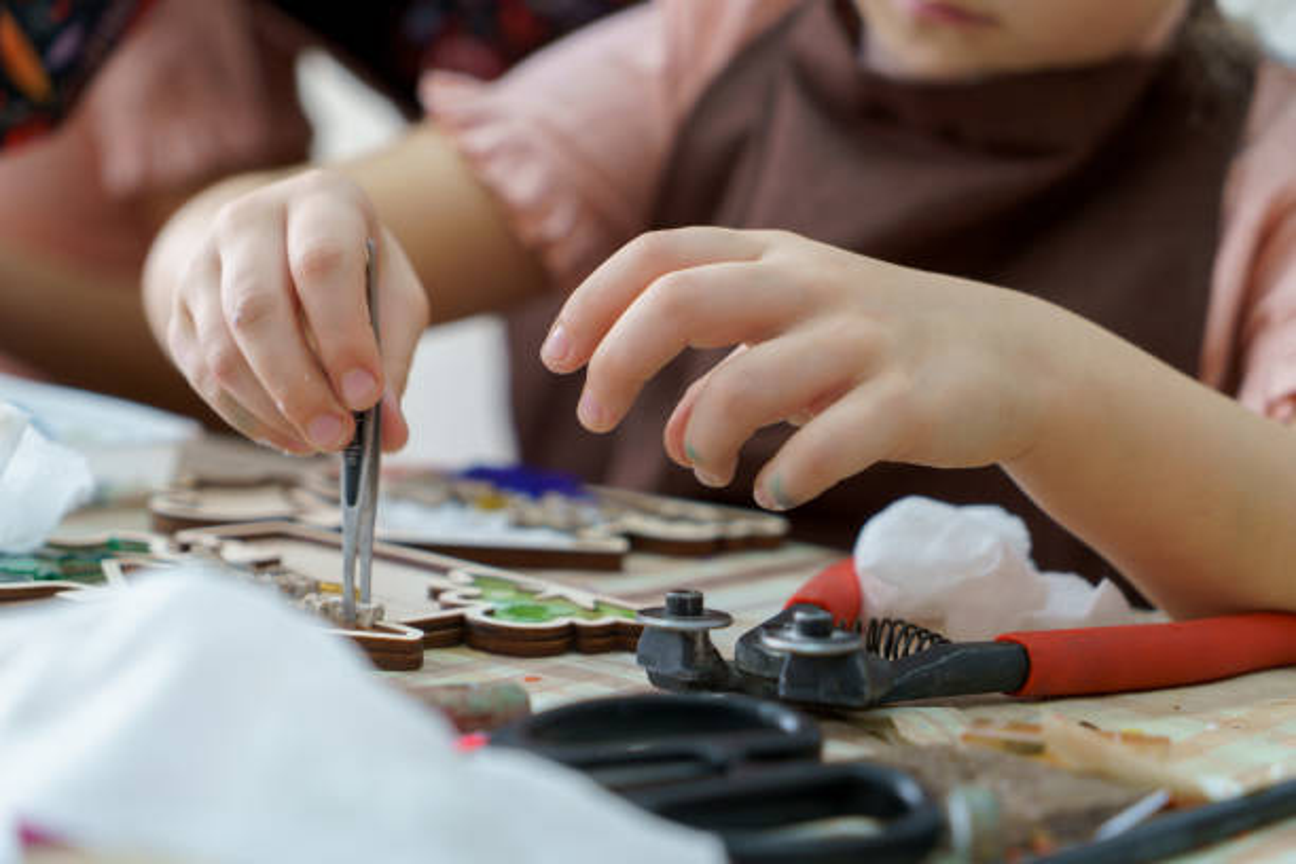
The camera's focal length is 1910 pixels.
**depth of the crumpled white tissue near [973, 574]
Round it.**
around 21 inches

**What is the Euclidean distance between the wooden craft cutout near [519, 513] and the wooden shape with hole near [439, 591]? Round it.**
around 5 inches

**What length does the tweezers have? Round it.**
around 4 inches

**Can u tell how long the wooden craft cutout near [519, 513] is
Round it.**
around 9 inches

